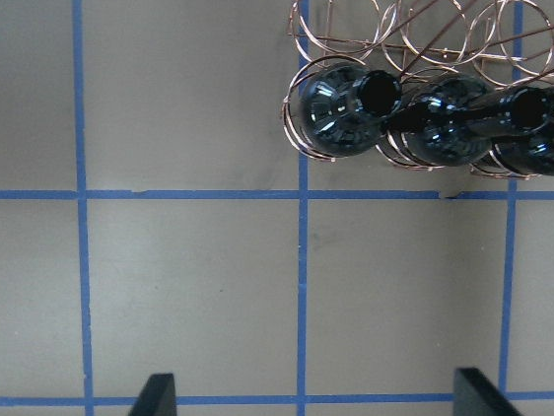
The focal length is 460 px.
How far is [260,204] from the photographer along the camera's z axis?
511mm

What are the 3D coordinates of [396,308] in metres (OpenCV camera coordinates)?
(0.138, 0.115, 0.526)

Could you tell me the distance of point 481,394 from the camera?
125 millimetres

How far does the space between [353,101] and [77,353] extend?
436 mm

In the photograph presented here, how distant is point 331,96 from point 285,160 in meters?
0.185

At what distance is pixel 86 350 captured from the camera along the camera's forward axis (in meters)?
0.518

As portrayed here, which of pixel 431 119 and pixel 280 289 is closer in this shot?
pixel 431 119

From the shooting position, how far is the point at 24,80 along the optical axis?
49.1cm

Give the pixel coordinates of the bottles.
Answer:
[344, 109]

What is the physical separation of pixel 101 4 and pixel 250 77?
0.175 m

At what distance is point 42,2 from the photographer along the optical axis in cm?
48.6

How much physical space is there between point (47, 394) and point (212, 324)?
205 millimetres

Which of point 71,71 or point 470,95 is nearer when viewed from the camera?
point 470,95

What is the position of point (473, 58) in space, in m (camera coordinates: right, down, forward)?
(0.198, -0.151, 0.464)

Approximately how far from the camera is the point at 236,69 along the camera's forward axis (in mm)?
498

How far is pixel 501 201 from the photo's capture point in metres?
0.520

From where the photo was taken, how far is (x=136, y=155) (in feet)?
1.648

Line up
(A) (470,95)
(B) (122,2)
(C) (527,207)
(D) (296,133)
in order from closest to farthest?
(A) (470,95), (D) (296,133), (B) (122,2), (C) (527,207)
